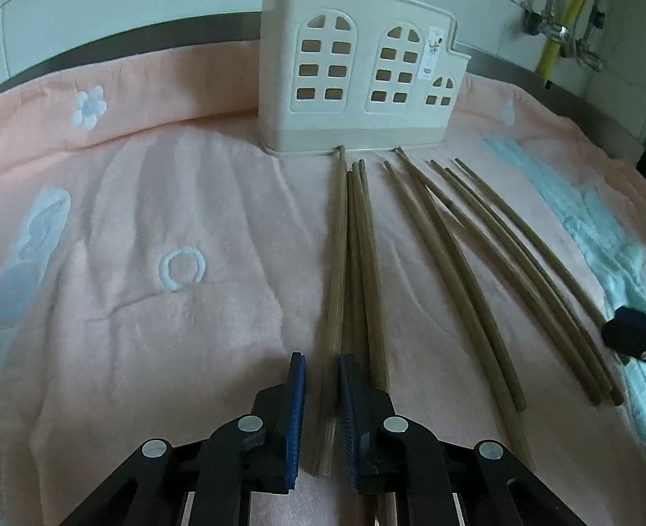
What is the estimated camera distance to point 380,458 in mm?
63

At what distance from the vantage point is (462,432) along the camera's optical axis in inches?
4.28

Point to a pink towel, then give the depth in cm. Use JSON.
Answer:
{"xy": [142, 211], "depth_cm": 18.0}

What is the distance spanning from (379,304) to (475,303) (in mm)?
57

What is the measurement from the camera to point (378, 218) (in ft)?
0.647

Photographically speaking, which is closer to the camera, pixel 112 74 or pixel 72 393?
pixel 72 393

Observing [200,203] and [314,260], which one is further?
[200,203]

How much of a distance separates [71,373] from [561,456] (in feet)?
0.784

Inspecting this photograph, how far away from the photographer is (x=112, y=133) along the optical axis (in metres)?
0.247

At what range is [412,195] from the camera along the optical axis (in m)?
0.222

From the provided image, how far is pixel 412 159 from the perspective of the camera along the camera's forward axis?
26.6 cm

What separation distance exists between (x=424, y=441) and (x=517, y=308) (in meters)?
0.134

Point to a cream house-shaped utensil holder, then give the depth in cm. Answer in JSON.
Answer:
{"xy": [355, 84], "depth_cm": 21.4}

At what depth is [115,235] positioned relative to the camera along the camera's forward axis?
0.164 m

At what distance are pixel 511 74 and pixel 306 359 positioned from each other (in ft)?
1.658

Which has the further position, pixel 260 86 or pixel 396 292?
pixel 260 86

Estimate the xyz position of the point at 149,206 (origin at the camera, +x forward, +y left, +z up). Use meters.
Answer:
(0.184, 0.115, 0.039)

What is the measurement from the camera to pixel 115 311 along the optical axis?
0.423ft

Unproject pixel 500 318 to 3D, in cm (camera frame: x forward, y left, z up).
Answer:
(15.3, -9.9, -2.9)
